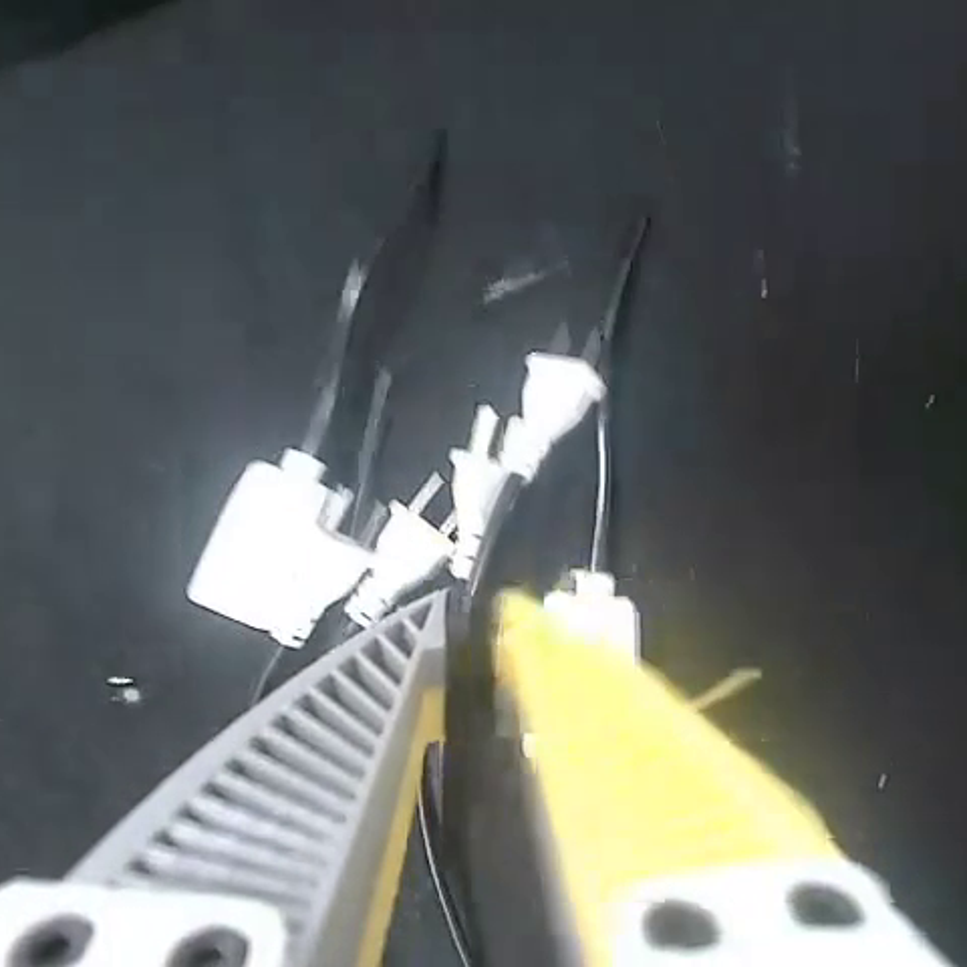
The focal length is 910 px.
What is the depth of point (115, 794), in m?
0.31
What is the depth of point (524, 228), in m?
0.32
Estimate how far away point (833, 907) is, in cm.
7.6
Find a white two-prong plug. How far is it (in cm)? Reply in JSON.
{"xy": [413, 548], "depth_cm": 28.5}
